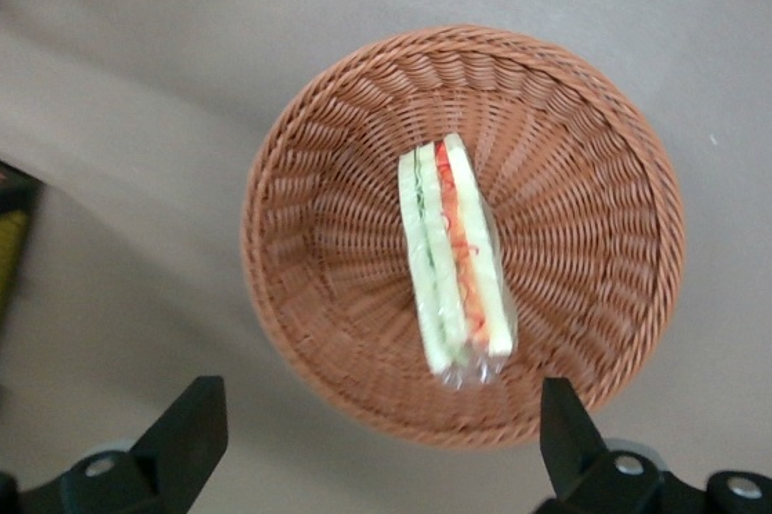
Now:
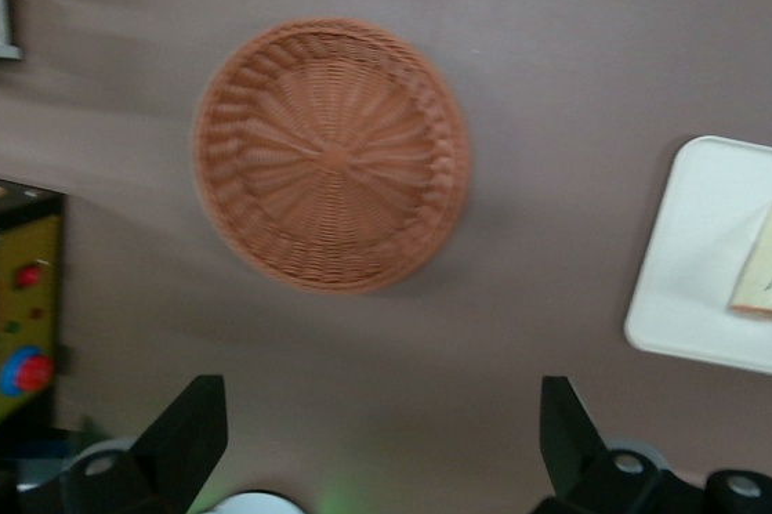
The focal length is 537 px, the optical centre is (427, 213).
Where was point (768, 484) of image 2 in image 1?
on the gripper
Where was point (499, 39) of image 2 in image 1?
[753, 130]
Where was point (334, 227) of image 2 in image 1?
hidden
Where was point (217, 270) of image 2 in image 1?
[236, 341]
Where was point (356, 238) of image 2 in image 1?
hidden
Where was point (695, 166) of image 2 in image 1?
out of view
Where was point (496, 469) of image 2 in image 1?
out of view
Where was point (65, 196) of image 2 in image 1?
[42, 187]
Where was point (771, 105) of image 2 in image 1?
out of view
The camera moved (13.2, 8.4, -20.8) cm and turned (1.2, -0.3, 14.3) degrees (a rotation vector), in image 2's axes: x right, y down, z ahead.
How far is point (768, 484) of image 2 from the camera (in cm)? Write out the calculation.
Match in image 1: it moves with the camera, so can't triangulate
Depth by eye ≈ 9.5 cm
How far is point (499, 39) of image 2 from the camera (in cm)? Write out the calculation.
Match in image 1: (753, 130)
Lens distortion: small
With the camera's turn undone = (753, 130) rotated by (-1.2, 0.3, -14.3) degrees = (726, 63)
Parallax in x = 726 - 499 = 227 px
Pixels from centre = 726 - 427 = 299 px
Depth = (focal length · move right - pixels from centre · move ahead) / parallax = (537 · 13.2 - 299 · (-20.8)) / 227 = (7088.4 - (-6219.2)) / 227 = 13307.6 / 227 = 58.6 cm
